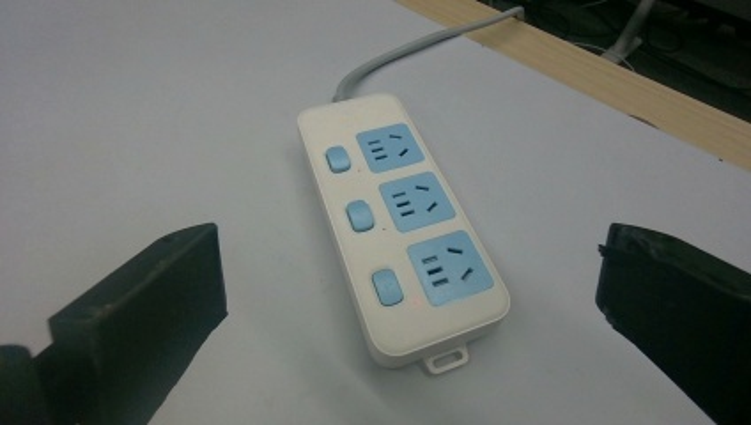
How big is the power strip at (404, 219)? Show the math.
True size ≈ 17.2 cm
Endpoints: (364, 98), (453, 367)
Size in the image = sqrt((453 - 364)^2 + (367 - 98)^2) = 283 px
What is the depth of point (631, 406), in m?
0.18
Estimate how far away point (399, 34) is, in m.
0.35
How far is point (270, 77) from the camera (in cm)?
31.6
